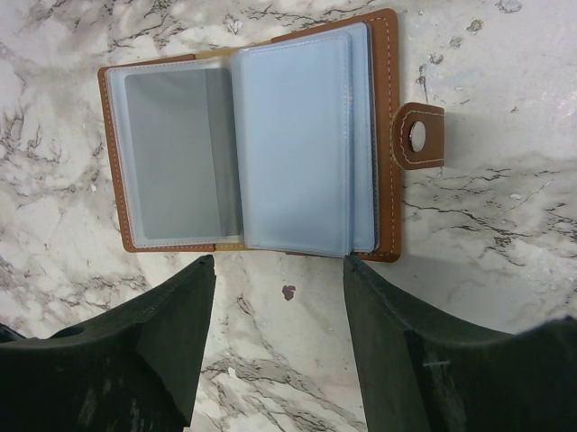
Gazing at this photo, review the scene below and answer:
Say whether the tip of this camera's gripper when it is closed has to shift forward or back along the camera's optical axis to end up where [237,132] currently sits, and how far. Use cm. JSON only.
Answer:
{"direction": "forward", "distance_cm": 2.6}

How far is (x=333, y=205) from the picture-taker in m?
0.16

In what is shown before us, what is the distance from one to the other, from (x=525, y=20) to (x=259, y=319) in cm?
18.3

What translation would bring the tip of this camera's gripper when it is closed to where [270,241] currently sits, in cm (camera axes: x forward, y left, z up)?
(2.6, 0.4, 0.8)

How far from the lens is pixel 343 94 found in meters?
0.15

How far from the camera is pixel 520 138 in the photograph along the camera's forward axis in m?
0.13

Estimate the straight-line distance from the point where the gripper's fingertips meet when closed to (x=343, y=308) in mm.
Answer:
50

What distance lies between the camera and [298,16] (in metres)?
0.16

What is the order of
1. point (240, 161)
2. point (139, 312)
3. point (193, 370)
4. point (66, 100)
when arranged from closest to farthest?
point (139, 312) < point (193, 370) < point (240, 161) < point (66, 100)

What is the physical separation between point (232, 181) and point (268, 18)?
0.08 m

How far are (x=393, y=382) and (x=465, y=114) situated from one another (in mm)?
106

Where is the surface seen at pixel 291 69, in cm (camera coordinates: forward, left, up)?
(15.4, 0.0, 6.5)

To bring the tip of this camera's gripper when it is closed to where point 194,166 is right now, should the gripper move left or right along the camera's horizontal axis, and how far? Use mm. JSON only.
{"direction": "left", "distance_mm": 44}

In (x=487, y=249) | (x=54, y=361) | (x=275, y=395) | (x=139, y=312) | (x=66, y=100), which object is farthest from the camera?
(x=66, y=100)

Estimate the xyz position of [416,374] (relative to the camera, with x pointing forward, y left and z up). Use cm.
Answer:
(6.1, -2.2, -2.7)

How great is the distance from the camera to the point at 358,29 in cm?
14.3

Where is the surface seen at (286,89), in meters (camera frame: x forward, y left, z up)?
(0.157, 0.002, 0.058)

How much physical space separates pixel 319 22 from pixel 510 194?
0.355 feet

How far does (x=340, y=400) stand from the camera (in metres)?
0.19

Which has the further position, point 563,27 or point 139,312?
point 563,27

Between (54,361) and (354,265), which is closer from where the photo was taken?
(54,361)

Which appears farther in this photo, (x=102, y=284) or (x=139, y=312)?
(x=102, y=284)

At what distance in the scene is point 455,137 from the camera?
0.14 metres

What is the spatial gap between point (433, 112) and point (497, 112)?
0.088ft

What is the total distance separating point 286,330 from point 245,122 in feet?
0.37

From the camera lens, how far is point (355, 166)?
15.1 centimetres

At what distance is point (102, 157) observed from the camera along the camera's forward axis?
248 mm
